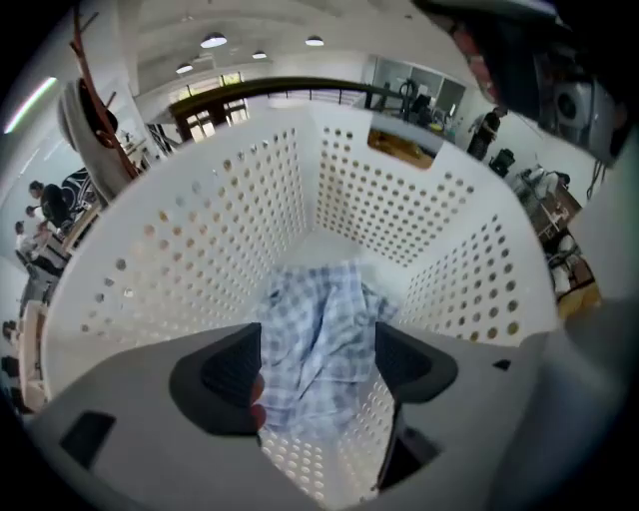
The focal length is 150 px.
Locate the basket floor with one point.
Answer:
(293,459)

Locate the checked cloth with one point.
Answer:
[325,329]

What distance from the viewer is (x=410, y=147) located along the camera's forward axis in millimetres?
549
